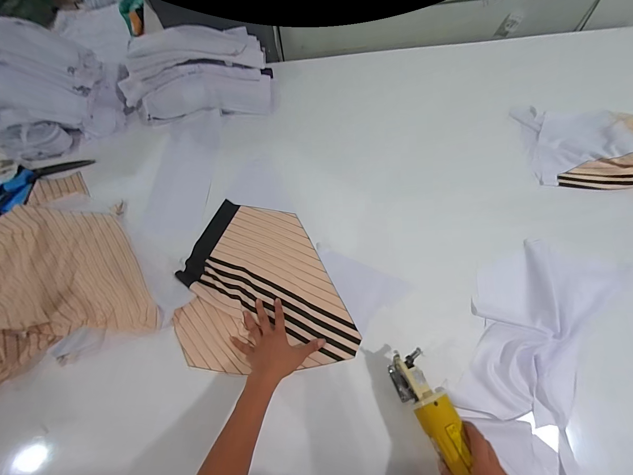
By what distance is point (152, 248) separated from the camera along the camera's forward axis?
0.667 m

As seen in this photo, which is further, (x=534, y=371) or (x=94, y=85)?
(x=94, y=85)

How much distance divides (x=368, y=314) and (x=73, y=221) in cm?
76.9

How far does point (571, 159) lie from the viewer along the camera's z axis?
0.741 m

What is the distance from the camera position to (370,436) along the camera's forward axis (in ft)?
1.652

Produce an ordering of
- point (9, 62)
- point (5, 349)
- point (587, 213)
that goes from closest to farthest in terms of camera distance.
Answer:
point (5, 349), point (587, 213), point (9, 62)

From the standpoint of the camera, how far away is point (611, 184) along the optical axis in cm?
71.2

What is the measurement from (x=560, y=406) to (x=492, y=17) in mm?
1425

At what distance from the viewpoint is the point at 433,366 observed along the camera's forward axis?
546mm

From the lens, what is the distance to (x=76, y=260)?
2.131ft

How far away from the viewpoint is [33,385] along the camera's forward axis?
0.577m

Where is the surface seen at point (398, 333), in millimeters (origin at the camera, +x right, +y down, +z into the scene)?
(169, 199, 577)

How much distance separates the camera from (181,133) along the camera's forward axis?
0.869 meters

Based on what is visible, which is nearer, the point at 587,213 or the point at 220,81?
the point at 587,213

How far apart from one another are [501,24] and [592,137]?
751 millimetres

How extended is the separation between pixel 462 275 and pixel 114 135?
1104 millimetres

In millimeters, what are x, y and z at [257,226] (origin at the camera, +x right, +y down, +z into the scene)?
(-150, -28, 706)

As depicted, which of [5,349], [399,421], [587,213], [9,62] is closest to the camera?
[399,421]

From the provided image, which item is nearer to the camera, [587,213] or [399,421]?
[399,421]

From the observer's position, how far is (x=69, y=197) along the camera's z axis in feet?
2.540

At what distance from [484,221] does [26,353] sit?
41.54 inches

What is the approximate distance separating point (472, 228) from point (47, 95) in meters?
1.219

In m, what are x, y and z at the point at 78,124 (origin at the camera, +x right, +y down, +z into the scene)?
(-0.730, -0.347, 0.859)
